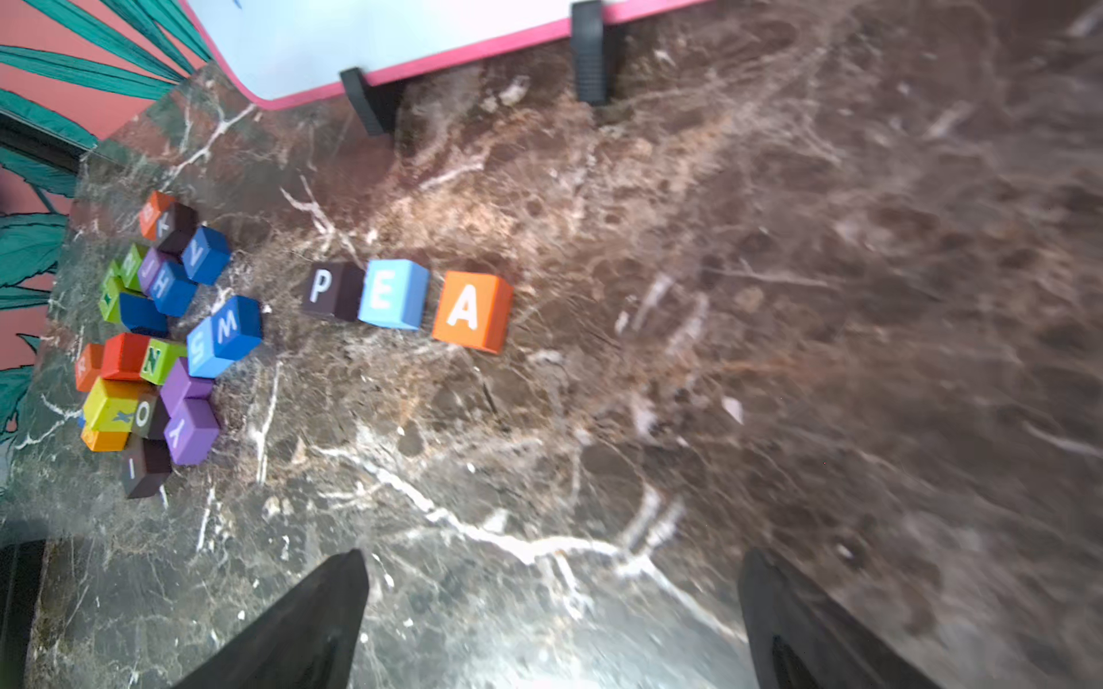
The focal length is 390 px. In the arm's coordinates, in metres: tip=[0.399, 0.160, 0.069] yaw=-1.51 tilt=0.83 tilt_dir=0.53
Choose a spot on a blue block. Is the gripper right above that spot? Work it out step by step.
Blue block: pixel (204, 256)
Spot straight below the gripper: (612, 538)
Offset right in the picture ≈ -0.298 m
Offset up in the picture ≈ 0.159 m
Picture right, in the arm's axes = (cos(yaw), sin(yaw)) = (cos(-1.51), sin(-1.51)) = (0.061, -0.998)
Picture up, in the arm's axes = (-sin(yaw), cos(yaw)) = (0.998, 0.061)
Move = offset right × picture right + offset up × picture up = -0.298 × (0.061, -0.998) + 0.159 × (0.998, 0.061) = (0.141, 0.307) m
Target = tip + move = (0.399, 0.160) + (0.141, 0.307) = (0.540, 0.467) m
Length of the move = √(0.141² + 0.307²) = 0.338 m
Lined up (within 0.02 m)? 0.338 ≥ 0.02, so no
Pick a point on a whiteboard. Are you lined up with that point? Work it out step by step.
Whiteboard: pixel (281, 46)
Spot straight below the gripper: (612, 538)
Offset right in the picture ≈ -0.169 m
Offset up in the picture ≈ 0.238 m
Picture right, in the arm's axes = (cos(yaw), sin(yaw)) = (cos(-1.51), sin(-1.51)) = (0.061, -0.998)
Picture up, in the arm's axes = (-sin(yaw), cos(yaw)) = (0.998, 0.061)
Move = offset right × picture right + offset up × picture up = -0.169 × (0.061, -0.998) + 0.238 × (0.998, 0.061) = (0.227, 0.183) m
Target = tip + move = (0.399, 0.160) + (0.227, 0.183) = (0.626, 0.343) m
Length of the move = √(0.227² + 0.183²) = 0.292 m
Lined up (within 0.02 m)? 0.292 ≥ 0.02, so no
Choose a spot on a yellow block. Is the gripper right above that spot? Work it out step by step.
Yellow block: pixel (112, 398)
Spot straight below the gripper: (612, 538)
Offset right in the picture ≈ -0.374 m
Offset up in the picture ≈ 0.065 m
Picture right, in the arm's axes = (cos(yaw), sin(yaw)) = (cos(-1.51), sin(-1.51)) = (0.061, -0.998)
Picture up, in the arm's axes = (-sin(yaw), cos(yaw)) = (0.998, 0.061)
Move = offset right × picture right + offset up × picture up = -0.374 × (0.061, -0.998) + 0.065 × (0.998, 0.061) = (0.042, 0.377) m
Target = tip + move = (0.399, 0.160) + (0.042, 0.377) = (0.441, 0.537) m
Length of the move = √(0.042² + 0.377²) = 0.379 m
Lined up (within 0.02 m)? 0.379 ≥ 0.02, so no
